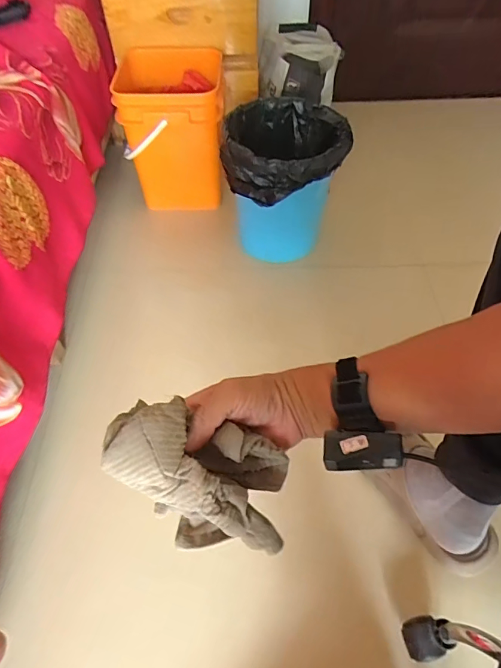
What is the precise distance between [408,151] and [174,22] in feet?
2.85

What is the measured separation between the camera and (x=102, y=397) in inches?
40.65

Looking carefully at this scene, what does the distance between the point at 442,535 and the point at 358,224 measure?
0.69 meters

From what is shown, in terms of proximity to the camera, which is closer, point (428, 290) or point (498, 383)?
point (498, 383)

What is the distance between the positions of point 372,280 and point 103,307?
66.6cm

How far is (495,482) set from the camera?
0.56m

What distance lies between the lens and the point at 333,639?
2.014 feet

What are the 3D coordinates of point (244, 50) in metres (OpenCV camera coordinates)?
(-0.015, -0.702, 1.098)

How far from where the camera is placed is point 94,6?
1072mm

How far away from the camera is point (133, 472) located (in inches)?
15.92

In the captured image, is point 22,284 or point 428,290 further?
point 428,290

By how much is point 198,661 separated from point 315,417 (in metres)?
0.42

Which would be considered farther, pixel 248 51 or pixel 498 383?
pixel 248 51

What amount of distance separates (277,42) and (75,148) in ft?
2.16

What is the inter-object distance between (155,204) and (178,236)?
0.321 ft

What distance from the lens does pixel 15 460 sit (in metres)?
0.66

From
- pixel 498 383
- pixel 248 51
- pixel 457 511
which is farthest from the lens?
pixel 248 51

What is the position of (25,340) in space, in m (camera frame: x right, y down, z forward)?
(-0.348, 0.010, 0.688)

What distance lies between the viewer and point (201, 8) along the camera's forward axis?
101.6 cm

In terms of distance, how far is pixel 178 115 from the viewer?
3.140ft

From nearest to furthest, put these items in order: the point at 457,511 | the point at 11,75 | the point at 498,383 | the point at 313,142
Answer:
1. the point at 498,383
2. the point at 457,511
3. the point at 11,75
4. the point at 313,142

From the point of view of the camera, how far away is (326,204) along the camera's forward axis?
1019mm

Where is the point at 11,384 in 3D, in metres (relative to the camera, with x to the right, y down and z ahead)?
(-0.337, 0.072, 0.626)
